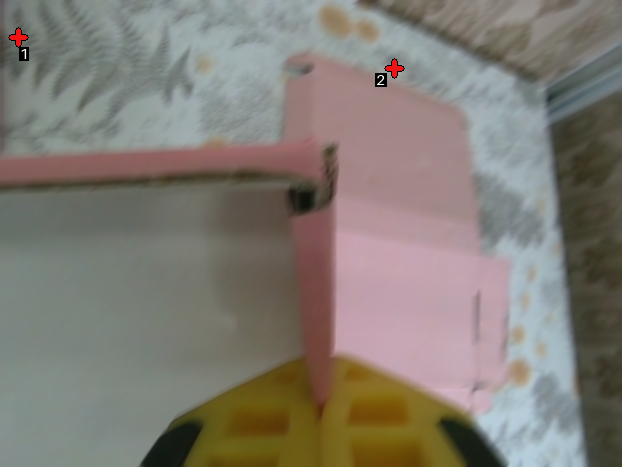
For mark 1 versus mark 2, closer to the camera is mark 1.
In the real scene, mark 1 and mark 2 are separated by 352 mm, point to point.
